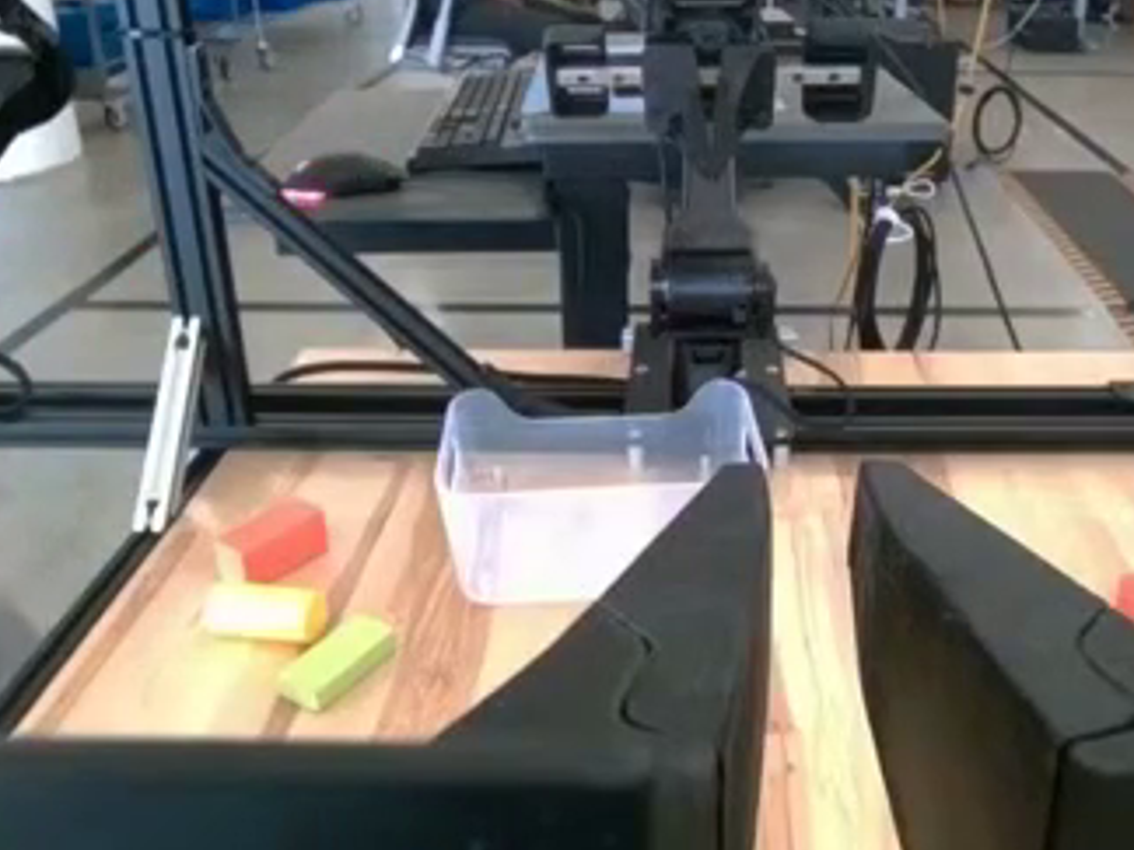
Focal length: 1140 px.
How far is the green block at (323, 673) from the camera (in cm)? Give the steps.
Real size: about 6.0 cm
Opposite edges: (292, 701), (382, 624)
Size in pixels = sqrt((382 - 292)^2 + (701 - 624)^2) = 118 px
Depth = focal length * real size / size in pixels = 1140 * 6.0 / 118 = 58.0 cm
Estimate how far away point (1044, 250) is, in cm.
363.2
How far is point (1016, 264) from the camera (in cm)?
349.8
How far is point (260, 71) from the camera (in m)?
4.835
